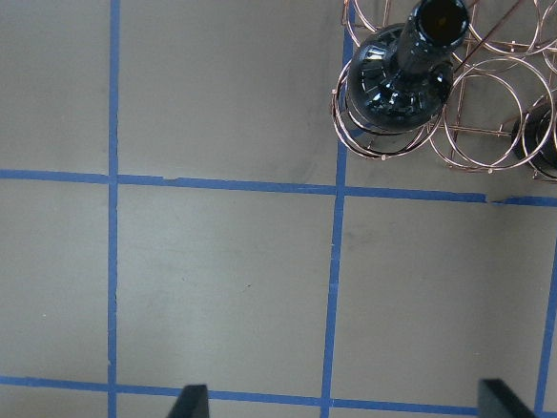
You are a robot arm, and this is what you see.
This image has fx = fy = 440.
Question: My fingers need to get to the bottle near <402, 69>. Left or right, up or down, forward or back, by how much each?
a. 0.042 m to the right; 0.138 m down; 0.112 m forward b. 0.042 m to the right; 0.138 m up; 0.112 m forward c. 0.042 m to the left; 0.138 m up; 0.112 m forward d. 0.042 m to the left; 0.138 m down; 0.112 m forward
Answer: b. 0.042 m to the right; 0.138 m up; 0.112 m forward

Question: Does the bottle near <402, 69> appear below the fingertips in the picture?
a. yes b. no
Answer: b. no

